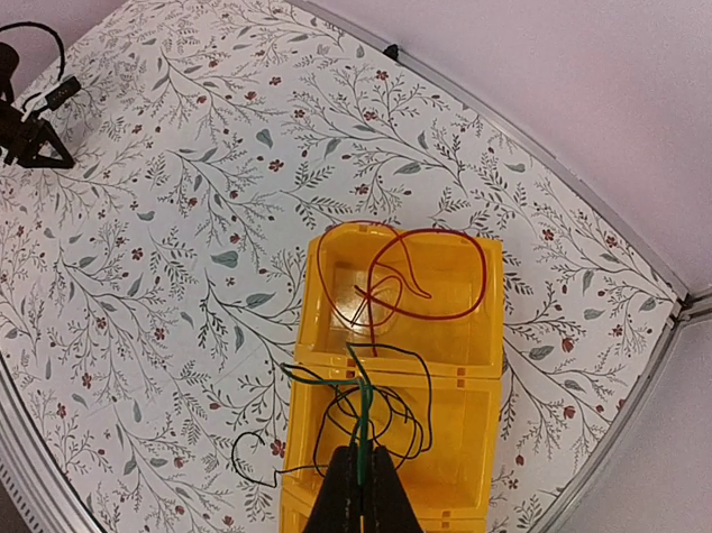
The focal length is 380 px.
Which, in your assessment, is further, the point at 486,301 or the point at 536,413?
the point at 536,413

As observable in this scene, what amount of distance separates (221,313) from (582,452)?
0.420 metres

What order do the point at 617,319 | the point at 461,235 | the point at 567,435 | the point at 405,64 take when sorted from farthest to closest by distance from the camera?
1. the point at 405,64
2. the point at 617,319
3. the point at 567,435
4. the point at 461,235

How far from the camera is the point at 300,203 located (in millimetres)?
422

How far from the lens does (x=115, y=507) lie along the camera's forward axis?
12.77 inches

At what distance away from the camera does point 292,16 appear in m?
0.521

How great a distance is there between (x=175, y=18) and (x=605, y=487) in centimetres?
96.4

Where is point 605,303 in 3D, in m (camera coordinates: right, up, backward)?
(0.289, -0.043, -0.378)

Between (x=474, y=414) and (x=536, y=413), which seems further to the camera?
(x=536, y=413)

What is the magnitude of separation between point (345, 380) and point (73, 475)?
0.377 meters

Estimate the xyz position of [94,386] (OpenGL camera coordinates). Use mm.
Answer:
(-309, -142, -366)

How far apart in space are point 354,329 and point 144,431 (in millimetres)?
262

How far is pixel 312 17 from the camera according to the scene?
518 millimetres

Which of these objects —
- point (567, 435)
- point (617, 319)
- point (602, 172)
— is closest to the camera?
point (567, 435)

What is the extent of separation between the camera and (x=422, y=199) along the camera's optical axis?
0.419 meters

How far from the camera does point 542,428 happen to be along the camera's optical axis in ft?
1.128

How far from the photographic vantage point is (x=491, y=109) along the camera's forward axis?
45.5cm

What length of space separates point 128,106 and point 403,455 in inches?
23.63

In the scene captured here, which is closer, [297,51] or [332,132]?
[332,132]

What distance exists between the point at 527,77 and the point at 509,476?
1.458 ft

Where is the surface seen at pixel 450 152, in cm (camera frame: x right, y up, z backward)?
(11.4, 13.7, -43.6)

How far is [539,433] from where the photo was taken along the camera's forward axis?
342 millimetres

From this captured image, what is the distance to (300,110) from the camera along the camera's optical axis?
0.460 meters
